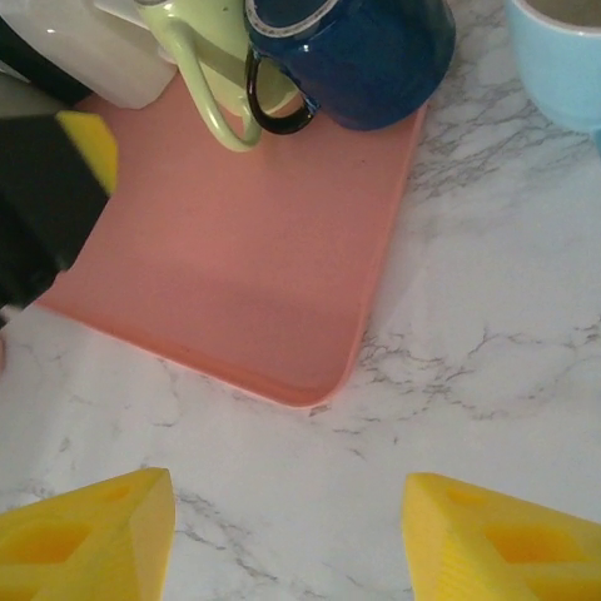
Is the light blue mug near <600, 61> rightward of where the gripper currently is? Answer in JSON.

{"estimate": true}

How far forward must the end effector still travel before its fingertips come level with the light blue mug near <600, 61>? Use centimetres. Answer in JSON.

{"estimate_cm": 12.2}

